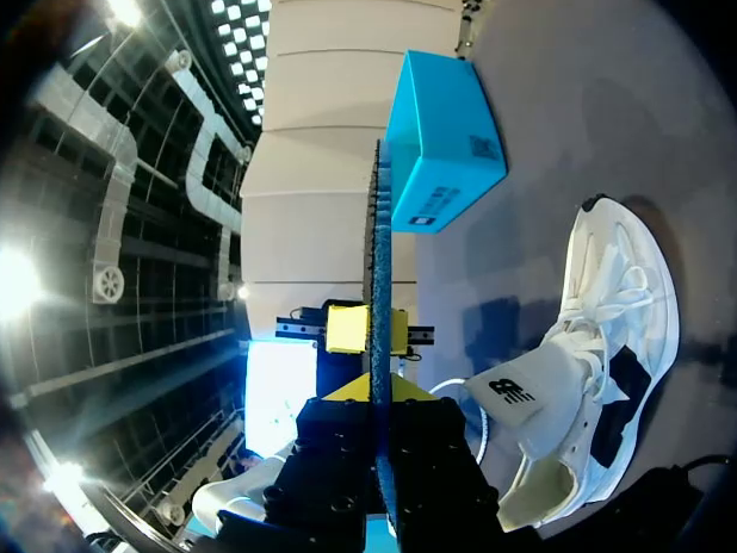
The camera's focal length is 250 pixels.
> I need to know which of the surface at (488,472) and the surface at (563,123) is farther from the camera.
surface at (488,472)
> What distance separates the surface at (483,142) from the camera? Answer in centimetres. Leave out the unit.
31.9
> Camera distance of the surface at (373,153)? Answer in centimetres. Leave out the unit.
186.1
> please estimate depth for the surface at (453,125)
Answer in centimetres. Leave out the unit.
31.8
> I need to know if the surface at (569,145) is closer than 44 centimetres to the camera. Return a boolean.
True
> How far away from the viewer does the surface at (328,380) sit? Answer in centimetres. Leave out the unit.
20.5
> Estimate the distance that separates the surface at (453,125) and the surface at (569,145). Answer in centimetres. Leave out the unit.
18.3
